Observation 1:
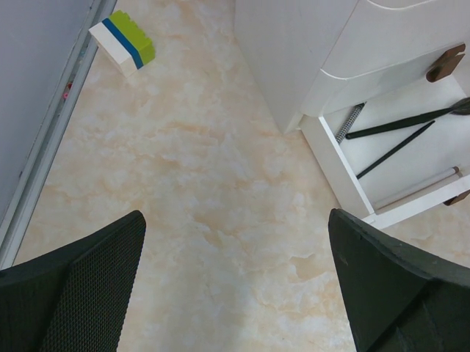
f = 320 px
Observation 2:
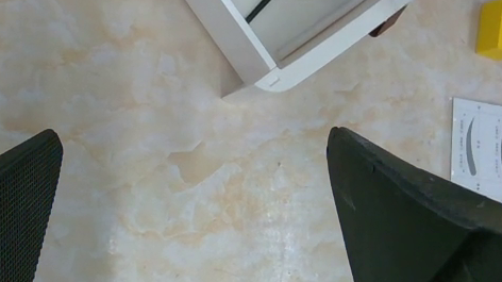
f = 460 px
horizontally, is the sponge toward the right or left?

right

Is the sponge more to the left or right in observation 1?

left

